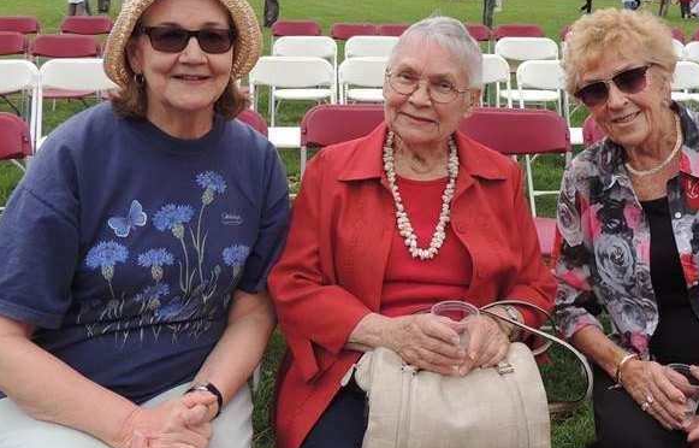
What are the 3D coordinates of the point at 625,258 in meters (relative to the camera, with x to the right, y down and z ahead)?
(0.85, 0.11, 2.33)

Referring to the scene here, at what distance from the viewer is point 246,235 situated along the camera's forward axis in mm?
2137

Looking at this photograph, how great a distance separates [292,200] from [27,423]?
92 centimetres

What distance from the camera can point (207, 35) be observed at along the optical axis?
2.01 m

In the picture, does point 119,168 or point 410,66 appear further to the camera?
point 410,66

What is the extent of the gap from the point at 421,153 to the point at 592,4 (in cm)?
3849

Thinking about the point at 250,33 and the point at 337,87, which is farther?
the point at 337,87

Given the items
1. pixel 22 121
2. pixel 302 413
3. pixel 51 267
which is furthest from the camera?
pixel 22 121

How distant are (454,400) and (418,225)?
579 mm

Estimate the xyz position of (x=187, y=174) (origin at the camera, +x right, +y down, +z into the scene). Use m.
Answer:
(-0.42, -0.13, 2.04)

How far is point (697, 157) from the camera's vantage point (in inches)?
90.8

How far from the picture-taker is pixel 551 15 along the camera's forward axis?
98.6 feet

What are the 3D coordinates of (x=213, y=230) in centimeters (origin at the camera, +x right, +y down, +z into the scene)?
(-35, 2, 205)

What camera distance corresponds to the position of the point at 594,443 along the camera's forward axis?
7.33 feet

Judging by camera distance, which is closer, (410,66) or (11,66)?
(410,66)

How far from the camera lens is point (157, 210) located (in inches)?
78.1

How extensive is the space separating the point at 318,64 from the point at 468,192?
503cm

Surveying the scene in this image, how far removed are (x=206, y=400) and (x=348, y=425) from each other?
0.41 m

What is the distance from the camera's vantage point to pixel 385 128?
2.42 meters

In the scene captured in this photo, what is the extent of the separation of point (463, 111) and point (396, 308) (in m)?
0.64

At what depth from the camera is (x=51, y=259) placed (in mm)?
1865

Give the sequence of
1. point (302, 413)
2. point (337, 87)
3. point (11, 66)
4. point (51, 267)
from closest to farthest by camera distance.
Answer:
point (51, 267), point (302, 413), point (11, 66), point (337, 87)

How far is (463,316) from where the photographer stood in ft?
7.02
